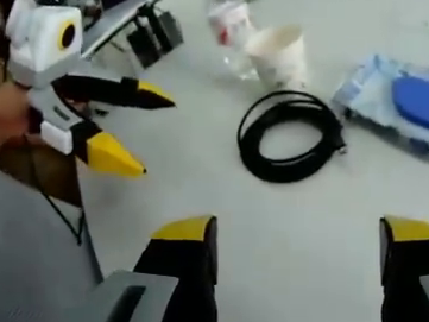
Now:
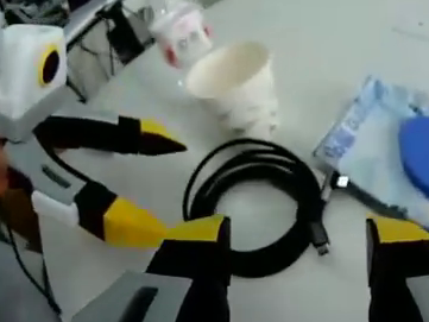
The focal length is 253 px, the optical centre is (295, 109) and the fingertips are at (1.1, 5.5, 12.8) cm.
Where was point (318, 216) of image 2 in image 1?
[337, 133]
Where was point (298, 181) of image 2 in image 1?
[322, 118]
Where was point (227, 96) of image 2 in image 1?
[274, 56]
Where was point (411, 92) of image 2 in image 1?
[402, 63]
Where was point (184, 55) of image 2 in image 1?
[236, 35]
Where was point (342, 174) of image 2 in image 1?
[353, 110]
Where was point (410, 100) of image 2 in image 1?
[400, 67]
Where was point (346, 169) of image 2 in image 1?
[355, 107]
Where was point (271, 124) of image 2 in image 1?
[302, 81]
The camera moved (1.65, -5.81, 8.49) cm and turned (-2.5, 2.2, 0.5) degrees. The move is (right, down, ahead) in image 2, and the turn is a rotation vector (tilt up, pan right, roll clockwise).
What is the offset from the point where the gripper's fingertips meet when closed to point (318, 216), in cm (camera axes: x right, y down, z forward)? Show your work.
In image 1: (337, 133)
Lens distortion: small
Corrected for the turn = (337, 133) rotated by (2.5, -2.2, -0.5) degrees = (327, 121)
Disparity in y = 121 - 216 = -95 px
Pixels from centre = 121 - 109 = 12 px
Depth = (focal length · move down - pixels from centre · move ahead) / disparity = (253 · (-5.81) - 12 · 8.49) / (-95) = (-1469.93 - 101.88) / (-95) = -1571.81 / (-95) = 16.5 cm
Right of the camera ≈ 1.6 cm
Down from the camera ≈ 7.5 cm
Offset = (right, down, depth) - fingertips = (1.6, 7.5, 16.5) - (1.1, 5.5, 12.8) = (0.5, 2.0, 3.7) cm
Between the fingers? no
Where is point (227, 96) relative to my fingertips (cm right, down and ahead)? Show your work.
In image 1: (274, 56)
Lens distortion: small
Corrected for the turn = (274, 56) rotated by (2.5, -2.2, -0.5) degrees = (263, 44)
Disparity in y = 44 - 96 = -52 px
Pixels from centre = 44 - 109 = -65 px
Depth = (focal length · move down - pixels from centre · move ahead) / disparity = (253 · (-5.81) - (-65) · 8.49) / (-52) = (-1469.93 - (-551.85)) / (-52) = -918.08 / (-52) = 17.7 cm
Right of the camera = (x - centre x) · depth / focal length = (227 - 295) · 17.7 / 253 = -4.8 cm
Down from the camera = (y - centre y) · depth / focal length = (96 - 109) · 17.7 / 253 = -0.9 cm
Offset = (right, down, depth) - fingertips = (-4.8, -0.9, 17.7) - (1.1, 5.5, 12.8) = (-5.9, -6.4, 4.9) cm
Between the fingers? no
